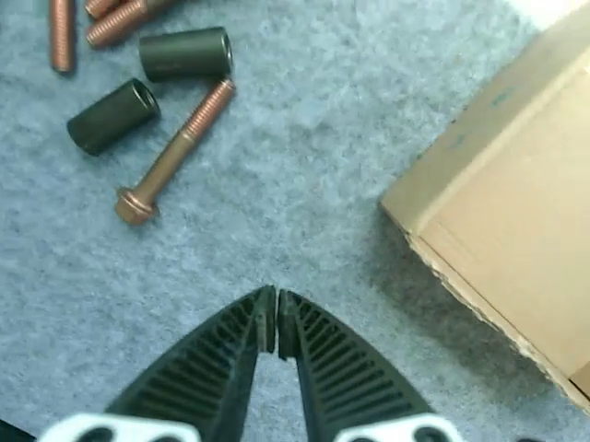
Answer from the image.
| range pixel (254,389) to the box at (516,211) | 6 inches |
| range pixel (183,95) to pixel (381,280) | 5 inches |
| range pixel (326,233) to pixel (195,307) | 3 inches |
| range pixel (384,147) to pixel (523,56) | 3 inches |
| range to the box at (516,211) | 8 inches |
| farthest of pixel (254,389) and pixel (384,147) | pixel (254,389) |
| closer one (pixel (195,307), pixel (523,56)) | pixel (523,56) |
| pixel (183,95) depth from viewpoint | 7 inches |
